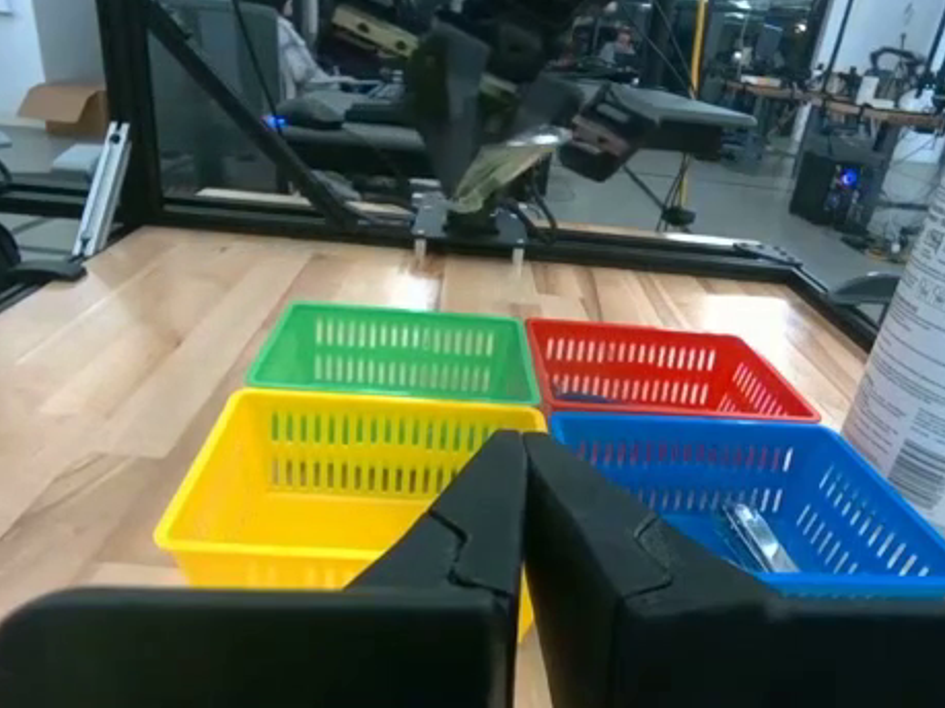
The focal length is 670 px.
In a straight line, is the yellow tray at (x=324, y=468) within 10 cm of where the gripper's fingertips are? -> No
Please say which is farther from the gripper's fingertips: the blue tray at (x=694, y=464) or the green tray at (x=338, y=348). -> The green tray
